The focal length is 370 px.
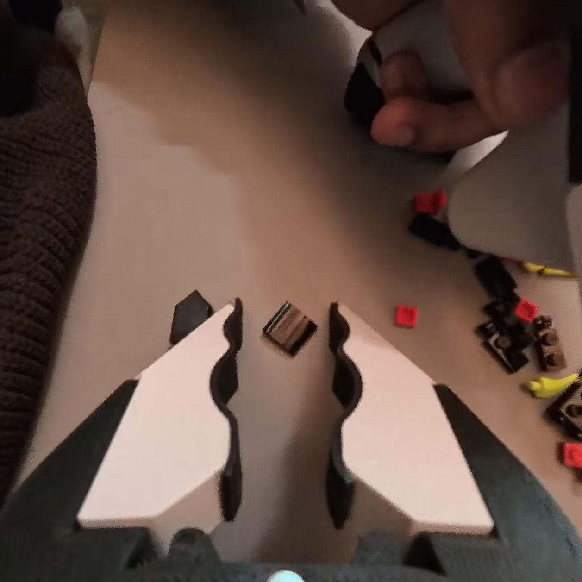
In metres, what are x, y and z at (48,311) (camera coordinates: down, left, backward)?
(0.009, 0.099, -0.151)

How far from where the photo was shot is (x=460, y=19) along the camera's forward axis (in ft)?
0.306

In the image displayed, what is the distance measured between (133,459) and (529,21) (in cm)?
12.1

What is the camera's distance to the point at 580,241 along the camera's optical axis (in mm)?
84

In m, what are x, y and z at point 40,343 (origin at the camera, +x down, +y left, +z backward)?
(0.022, 0.101, -0.147)

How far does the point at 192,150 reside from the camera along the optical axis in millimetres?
186

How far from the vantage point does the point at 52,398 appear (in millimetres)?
153

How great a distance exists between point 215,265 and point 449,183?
11.0 centimetres

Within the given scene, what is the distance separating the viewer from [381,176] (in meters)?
0.176

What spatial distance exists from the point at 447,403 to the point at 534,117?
0.070m

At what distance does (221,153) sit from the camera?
0.184 metres

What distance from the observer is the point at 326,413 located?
0.478 feet

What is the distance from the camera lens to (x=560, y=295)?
0.509 feet

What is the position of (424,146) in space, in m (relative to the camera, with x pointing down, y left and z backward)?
(-0.047, -0.044, -0.132)

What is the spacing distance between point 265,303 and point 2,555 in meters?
0.119

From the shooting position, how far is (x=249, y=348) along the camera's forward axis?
0.155 m

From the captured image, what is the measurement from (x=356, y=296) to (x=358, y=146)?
71 millimetres

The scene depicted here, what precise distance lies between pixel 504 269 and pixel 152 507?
0.151 meters
